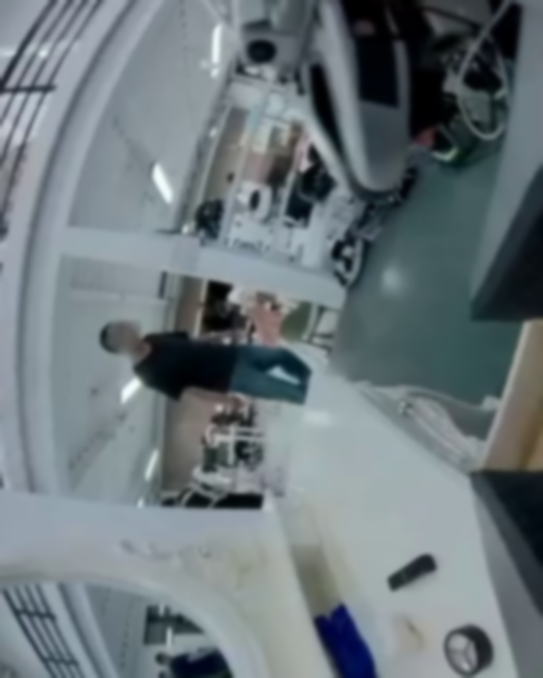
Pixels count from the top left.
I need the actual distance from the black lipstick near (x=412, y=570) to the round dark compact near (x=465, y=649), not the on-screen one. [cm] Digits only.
10.4
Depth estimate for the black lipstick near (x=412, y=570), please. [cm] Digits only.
23.8
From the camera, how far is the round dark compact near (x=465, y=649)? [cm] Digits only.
13.8
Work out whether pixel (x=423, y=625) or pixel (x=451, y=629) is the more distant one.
pixel (x=423, y=625)
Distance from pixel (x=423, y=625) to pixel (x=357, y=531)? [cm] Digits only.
19.1
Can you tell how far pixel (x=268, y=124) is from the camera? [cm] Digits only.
279.0
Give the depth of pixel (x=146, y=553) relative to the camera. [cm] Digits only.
52.7
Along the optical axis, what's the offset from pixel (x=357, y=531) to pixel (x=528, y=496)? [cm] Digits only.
-34.1
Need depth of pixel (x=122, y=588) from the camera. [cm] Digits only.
46.5
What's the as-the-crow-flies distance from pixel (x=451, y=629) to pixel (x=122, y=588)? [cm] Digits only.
61.9
